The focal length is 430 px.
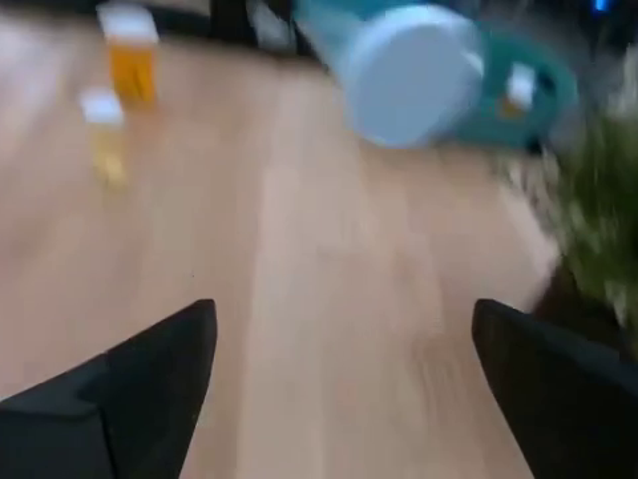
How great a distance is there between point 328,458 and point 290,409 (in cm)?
3.3

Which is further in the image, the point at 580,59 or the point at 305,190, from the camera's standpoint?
the point at 580,59

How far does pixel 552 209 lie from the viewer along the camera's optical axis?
216mm

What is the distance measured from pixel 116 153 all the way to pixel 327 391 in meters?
0.230

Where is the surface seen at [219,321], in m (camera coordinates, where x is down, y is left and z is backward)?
(0.052, 0.063, -0.269)

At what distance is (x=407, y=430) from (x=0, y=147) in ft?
1.198

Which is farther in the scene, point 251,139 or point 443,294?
point 251,139

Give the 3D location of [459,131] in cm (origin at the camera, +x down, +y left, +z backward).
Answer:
(-11.5, -14.8, -46.3)

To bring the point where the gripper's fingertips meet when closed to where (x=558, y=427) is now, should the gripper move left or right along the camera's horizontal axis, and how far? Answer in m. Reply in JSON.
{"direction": "right", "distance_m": 0.036}

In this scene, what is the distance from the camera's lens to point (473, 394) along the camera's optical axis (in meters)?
0.274

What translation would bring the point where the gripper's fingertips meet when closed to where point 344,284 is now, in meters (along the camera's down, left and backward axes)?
(0.013, -0.012, -0.202)

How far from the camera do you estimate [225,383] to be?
24.2 centimetres

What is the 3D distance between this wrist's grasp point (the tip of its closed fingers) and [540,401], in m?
0.046

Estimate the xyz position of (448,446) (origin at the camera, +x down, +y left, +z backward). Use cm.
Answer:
(11.8, -7.4, -24.7)

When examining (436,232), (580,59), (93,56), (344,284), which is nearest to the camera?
(344,284)

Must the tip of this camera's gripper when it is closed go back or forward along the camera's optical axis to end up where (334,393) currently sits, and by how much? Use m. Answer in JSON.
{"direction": "forward", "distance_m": 0.144}

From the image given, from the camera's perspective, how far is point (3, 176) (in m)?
0.311

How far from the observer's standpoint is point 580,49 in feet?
11.177

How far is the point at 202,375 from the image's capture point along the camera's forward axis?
0.093 m

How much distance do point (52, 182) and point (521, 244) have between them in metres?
0.391

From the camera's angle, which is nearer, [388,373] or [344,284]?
[388,373]

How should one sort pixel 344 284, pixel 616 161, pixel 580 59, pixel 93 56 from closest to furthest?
pixel 616 161 < pixel 344 284 < pixel 93 56 < pixel 580 59

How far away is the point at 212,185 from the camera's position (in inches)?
13.93

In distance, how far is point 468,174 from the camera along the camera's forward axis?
1.468ft

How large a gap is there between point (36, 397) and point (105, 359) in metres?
0.013

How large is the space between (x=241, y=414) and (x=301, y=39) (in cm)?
45.8

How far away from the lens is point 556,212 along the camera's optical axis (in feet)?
0.686
